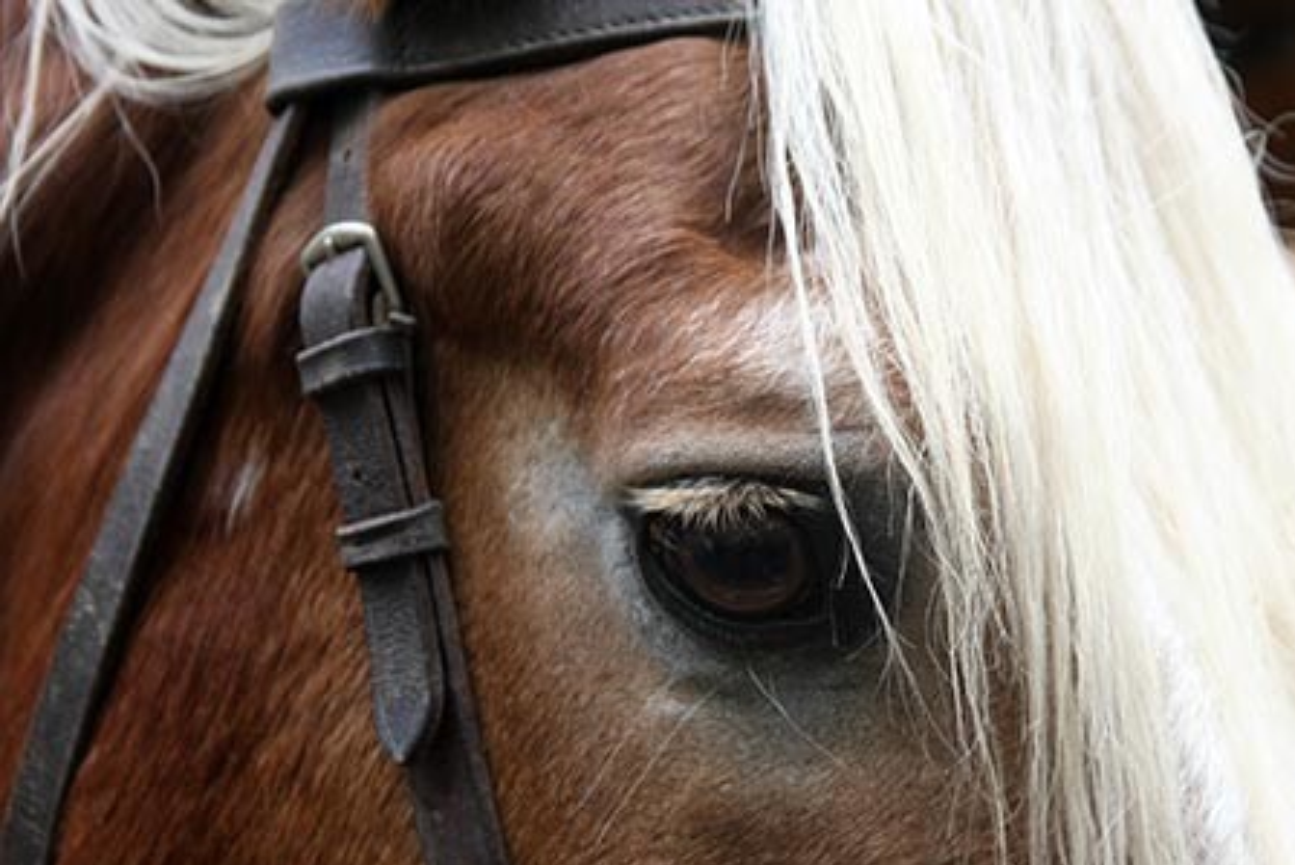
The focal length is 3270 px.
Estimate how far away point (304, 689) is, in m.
0.695
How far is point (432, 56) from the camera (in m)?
0.711
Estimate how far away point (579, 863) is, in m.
0.666
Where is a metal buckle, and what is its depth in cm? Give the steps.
Location: (374, 258)
Opposite edges: (322, 229), (411, 319)
Apparent size = √((411 - 322)² + (319 - 229)²) = 127 px
Actual size ≈ 2.7 cm
Depth = focal length · actual size / apparent size = 3270 · 2.7 / 127 = 69.5 cm
